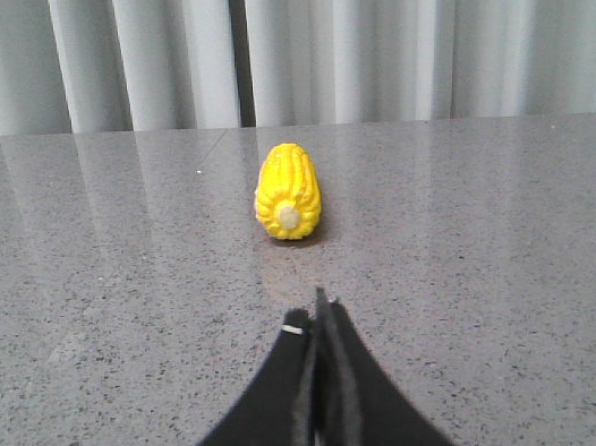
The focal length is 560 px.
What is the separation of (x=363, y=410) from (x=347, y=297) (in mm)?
264

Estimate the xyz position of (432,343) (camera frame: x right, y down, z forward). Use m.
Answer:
(0.070, 0.063, 0.293)

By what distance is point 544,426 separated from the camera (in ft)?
0.78

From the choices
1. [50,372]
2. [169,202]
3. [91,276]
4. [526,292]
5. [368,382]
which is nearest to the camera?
[368,382]

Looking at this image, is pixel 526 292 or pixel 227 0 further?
pixel 227 0

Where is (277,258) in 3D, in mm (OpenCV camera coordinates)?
(-15, 25, 393)

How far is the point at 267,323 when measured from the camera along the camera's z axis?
1.047 feet

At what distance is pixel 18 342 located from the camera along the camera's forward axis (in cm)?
31.7

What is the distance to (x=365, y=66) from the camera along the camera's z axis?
2.426 ft

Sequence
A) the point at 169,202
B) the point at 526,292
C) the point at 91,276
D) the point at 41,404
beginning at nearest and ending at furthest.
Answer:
1. the point at 41,404
2. the point at 526,292
3. the point at 91,276
4. the point at 169,202

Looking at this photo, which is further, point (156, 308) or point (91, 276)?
point (91, 276)

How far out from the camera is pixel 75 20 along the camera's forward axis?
29.31 inches

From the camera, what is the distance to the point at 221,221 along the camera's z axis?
462mm

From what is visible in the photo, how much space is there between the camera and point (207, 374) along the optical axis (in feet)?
0.92

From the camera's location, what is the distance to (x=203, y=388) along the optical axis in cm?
27.2

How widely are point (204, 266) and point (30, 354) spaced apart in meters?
0.12

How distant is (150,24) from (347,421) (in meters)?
0.76

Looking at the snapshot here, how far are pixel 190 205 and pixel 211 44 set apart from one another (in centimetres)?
33.3

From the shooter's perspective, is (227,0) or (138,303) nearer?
(138,303)

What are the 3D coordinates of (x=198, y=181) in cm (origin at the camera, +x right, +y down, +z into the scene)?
(-10.0, -4.2, 56.4)

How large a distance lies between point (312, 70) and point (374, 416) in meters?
0.73

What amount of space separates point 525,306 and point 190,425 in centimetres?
19.4

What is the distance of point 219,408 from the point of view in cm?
25.9
